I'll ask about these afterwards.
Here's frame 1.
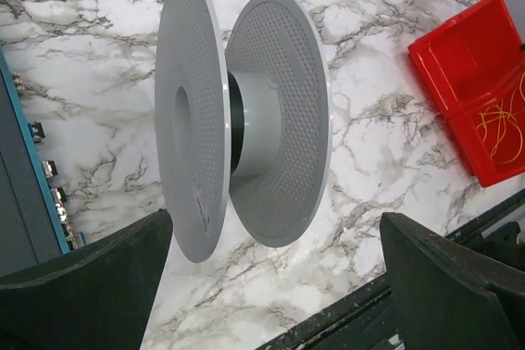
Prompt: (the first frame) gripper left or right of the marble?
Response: right

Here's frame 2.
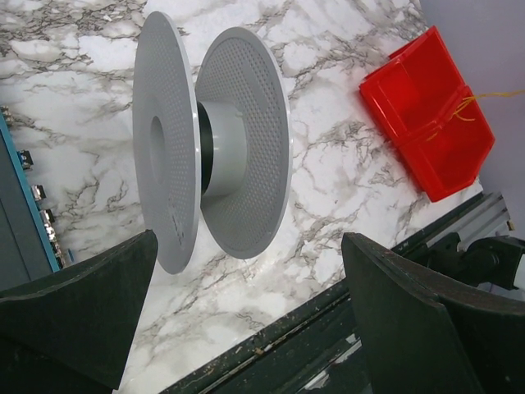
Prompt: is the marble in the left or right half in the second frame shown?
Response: left

